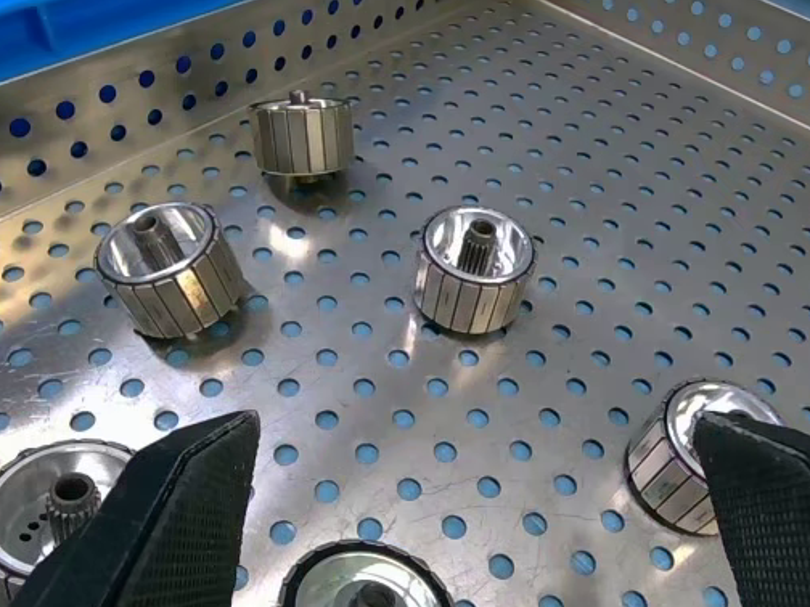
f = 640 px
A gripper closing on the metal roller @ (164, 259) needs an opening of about 1.3 in.
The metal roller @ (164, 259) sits 7.0 in from the camera.
